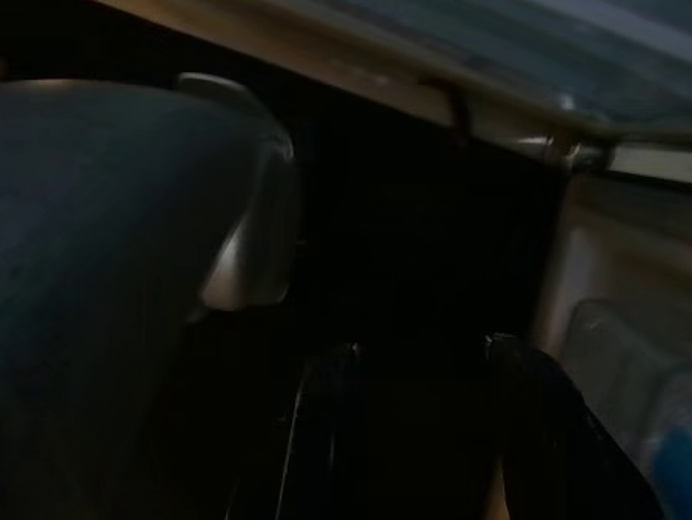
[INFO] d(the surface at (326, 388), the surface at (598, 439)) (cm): 3.6
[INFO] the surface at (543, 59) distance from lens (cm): 38.1
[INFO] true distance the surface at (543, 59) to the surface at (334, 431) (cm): 35.8
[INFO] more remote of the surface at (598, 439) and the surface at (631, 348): surface at (631, 348)
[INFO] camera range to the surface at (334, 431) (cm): 8.0
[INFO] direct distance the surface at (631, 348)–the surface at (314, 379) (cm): 19.7
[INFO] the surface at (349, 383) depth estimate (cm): 8.9
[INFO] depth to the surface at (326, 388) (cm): 8.8
